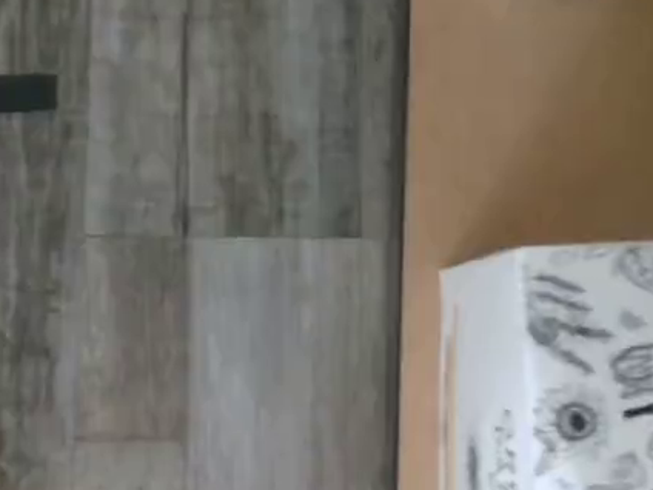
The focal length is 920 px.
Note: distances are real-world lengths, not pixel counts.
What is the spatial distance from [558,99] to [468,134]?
0.04 m

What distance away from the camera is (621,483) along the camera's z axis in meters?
0.18

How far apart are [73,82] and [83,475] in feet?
0.62

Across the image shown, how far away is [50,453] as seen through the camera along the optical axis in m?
0.44

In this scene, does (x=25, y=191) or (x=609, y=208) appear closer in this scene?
(x=609, y=208)

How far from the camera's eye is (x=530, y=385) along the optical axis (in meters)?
0.19

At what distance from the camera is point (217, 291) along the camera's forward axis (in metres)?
0.45

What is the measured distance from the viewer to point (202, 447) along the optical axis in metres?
0.44

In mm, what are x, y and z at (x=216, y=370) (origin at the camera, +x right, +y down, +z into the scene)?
(-53, 60, 444)

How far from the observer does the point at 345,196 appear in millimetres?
449

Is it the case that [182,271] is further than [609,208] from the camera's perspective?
Yes

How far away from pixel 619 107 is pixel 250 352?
0.20m

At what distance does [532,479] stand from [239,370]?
268 mm

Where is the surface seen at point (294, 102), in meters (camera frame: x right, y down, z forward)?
(-0.015, -0.070, 0.452)

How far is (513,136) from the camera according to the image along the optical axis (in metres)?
0.38

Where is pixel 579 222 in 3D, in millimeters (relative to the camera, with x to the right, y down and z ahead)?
(101, -9, 373)

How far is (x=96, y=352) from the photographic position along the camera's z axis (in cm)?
44.5

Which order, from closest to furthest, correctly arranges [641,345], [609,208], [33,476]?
[641,345] → [609,208] → [33,476]

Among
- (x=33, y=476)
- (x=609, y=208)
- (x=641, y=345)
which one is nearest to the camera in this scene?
(x=641, y=345)

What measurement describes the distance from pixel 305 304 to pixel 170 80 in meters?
0.13

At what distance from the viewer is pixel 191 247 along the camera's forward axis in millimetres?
448

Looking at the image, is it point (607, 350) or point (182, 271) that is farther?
point (182, 271)
